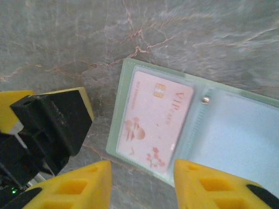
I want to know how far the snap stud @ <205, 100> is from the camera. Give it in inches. 5
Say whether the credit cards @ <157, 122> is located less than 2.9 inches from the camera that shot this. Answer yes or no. No.
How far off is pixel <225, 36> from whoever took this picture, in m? 0.13
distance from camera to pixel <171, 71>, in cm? 15
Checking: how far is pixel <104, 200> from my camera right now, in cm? 8
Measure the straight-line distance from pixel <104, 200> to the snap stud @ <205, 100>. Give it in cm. 10
